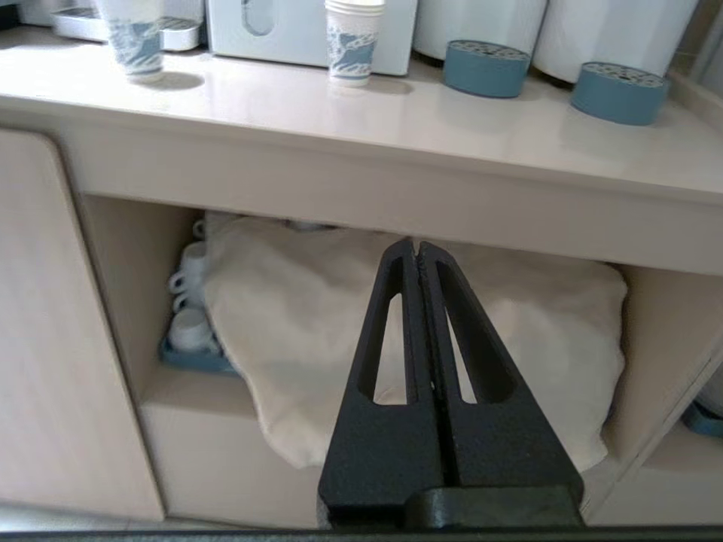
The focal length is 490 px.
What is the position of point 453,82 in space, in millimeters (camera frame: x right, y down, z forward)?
(131, -267, 691)

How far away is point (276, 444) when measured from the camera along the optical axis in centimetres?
79.6

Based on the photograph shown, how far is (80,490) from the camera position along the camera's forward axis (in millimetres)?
969

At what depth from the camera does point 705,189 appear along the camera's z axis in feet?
1.619

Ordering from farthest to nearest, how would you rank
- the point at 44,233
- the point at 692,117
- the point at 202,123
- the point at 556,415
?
the point at 556,415 → the point at 692,117 → the point at 44,233 → the point at 202,123

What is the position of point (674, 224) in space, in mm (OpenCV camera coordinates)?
(340, -51, 522)

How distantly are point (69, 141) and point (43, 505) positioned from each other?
0.874m

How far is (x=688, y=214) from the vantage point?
20.21 inches

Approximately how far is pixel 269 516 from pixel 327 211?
2.356 ft

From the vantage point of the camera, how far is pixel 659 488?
0.821m

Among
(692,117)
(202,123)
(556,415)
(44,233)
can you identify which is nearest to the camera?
(202,123)

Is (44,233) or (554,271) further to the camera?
(554,271)

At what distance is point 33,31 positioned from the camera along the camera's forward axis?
0.700m

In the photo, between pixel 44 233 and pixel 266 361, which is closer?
pixel 44 233

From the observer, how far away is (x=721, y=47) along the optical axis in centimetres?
78.2

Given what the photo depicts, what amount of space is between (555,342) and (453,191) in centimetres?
38.6

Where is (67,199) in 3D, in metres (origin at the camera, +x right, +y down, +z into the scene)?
(-0.333, -0.081, 0.565)

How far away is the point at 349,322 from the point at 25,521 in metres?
0.818

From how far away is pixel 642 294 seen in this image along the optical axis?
2.614 ft

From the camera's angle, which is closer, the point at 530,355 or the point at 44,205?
the point at 44,205

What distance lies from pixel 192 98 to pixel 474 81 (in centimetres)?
37.0

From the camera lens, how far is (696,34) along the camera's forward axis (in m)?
0.871

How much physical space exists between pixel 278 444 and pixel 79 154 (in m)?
0.510
